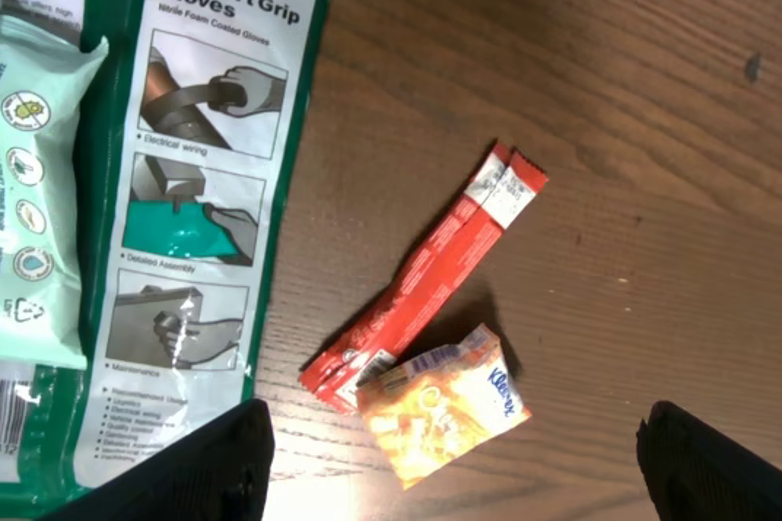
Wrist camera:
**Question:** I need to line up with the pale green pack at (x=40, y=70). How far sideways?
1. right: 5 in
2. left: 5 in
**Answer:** 2

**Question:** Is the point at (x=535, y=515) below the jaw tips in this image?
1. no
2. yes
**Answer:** 2

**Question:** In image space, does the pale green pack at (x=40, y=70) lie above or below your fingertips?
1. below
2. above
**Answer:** 2

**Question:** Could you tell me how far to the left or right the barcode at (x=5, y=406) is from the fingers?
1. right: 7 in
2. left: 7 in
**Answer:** 2

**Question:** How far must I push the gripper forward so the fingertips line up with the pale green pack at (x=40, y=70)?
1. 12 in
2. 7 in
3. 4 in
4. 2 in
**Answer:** 3

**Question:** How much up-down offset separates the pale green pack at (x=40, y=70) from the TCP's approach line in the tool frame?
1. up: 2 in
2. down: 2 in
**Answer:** 1

